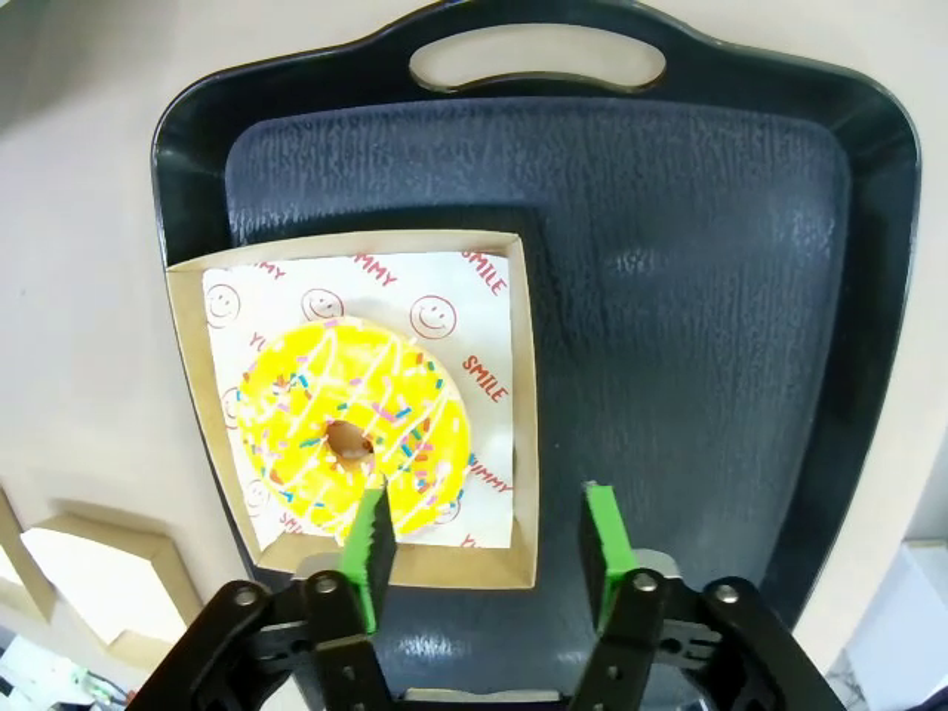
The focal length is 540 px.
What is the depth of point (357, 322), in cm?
17.7
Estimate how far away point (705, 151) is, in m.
0.170
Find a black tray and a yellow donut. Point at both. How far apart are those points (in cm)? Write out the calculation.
Black tray: at (711, 296), depth ≈ 19.1 cm
Yellow donut: at (353, 430), depth ≈ 19.0 cm
Gap in the image plane ≈ 14.3 cm
Depth gap = 19.1 − 19.0 = 0.1 cm
Distance = √(gap in the image plane² + depth gap²) = √(14.3² + 0.1²) = 14.3 cm
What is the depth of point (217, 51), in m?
0.173
